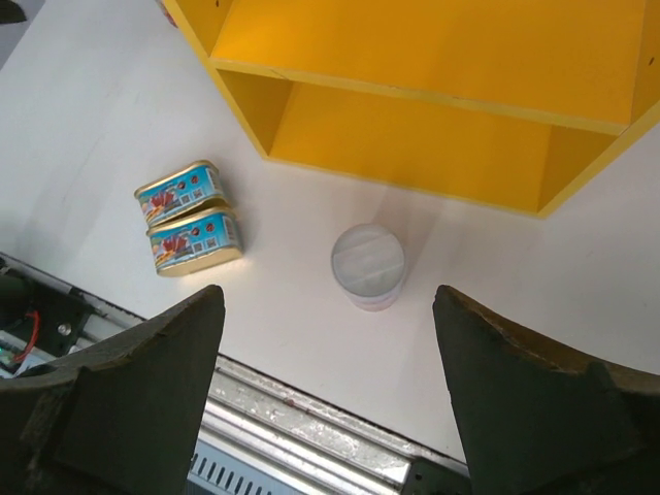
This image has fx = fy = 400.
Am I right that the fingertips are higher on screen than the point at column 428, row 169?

No.

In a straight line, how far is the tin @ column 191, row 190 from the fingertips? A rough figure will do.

Approximately 14 inches.

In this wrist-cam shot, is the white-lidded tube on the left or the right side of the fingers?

Right.

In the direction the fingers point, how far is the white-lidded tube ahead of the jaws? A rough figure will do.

Around 5 inches forward.

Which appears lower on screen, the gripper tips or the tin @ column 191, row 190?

The gripper tips are lower in the shot.

